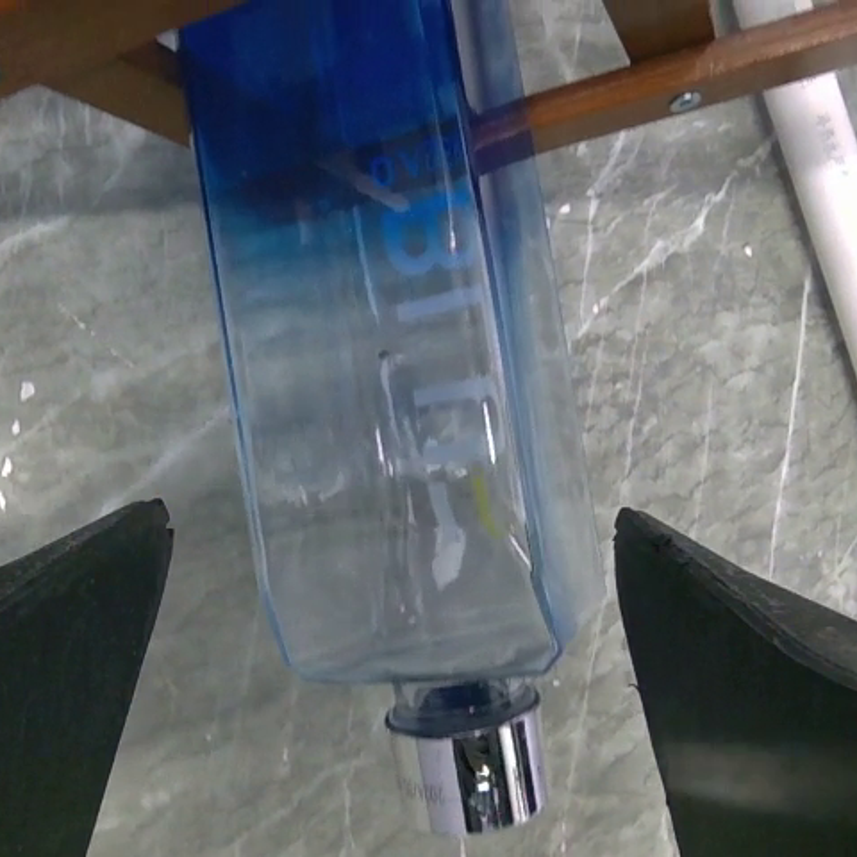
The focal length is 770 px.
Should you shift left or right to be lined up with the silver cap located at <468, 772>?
right
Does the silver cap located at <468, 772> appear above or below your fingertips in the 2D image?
below
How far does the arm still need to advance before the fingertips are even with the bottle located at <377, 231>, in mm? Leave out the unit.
40
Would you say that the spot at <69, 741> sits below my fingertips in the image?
yes
